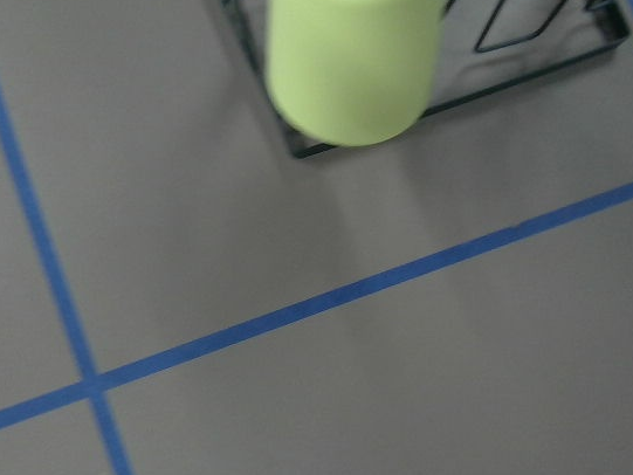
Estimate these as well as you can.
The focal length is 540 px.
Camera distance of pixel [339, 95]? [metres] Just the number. 0.226
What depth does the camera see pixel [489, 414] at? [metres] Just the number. 0.318
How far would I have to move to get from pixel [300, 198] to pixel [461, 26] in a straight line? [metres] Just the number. 0.152
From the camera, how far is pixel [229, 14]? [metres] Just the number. 0.342
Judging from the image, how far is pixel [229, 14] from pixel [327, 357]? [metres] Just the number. 0.218
